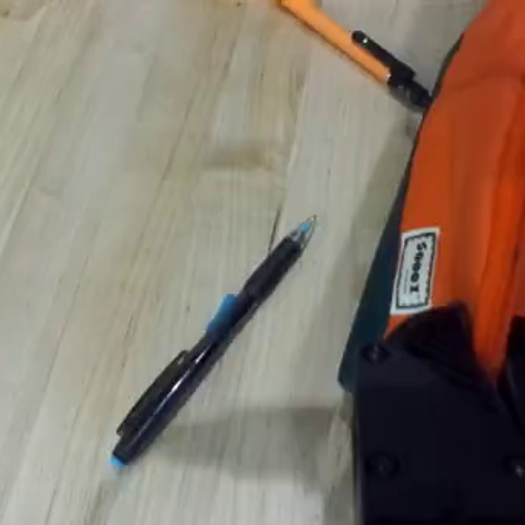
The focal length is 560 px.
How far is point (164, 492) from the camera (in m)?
0.246
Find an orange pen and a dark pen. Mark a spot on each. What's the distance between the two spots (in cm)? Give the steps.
Orange pen: at (351, 37), depth ≈ 31.7 cm
Dark pen: at (213, 345), depth ≈ 26.1 cm
Difference in the image plane ≈ 18.1 cm
Depth difference = 31.7 − 26.1 = 5.6 cm
Total distance = √(difference in the image plane² + depth difference²) = √(18.1² + 5.6²) = 18.9 cm
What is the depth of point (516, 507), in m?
0.096
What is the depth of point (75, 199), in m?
0.298
